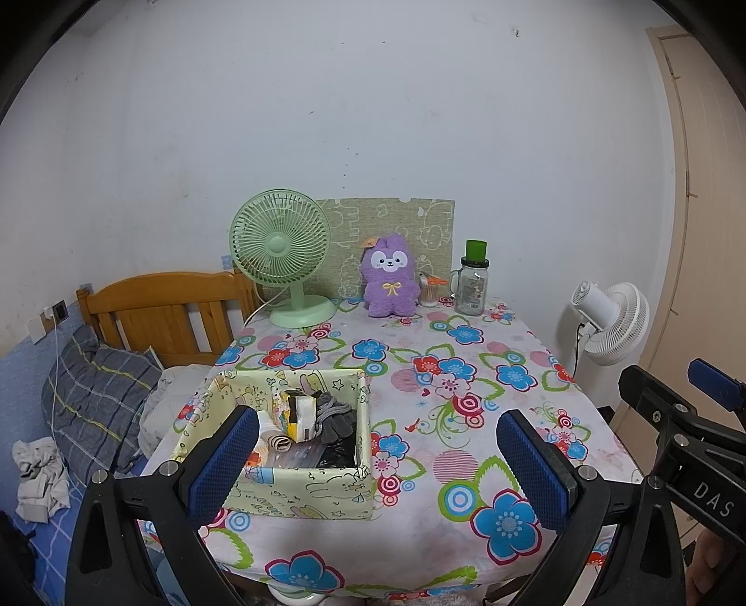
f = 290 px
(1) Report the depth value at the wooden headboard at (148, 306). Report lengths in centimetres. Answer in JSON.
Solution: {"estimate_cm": 79.1}
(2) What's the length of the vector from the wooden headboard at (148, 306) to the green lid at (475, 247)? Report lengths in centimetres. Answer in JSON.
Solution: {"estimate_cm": 107.0}
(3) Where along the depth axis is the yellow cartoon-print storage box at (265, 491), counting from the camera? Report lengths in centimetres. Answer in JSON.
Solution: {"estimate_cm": 22.2}
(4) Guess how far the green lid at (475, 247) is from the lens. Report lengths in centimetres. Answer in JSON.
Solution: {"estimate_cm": 65.1}
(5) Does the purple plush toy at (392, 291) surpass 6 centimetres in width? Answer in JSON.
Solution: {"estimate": true}
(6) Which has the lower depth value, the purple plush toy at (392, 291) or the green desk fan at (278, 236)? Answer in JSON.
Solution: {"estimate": "green desk fan"}
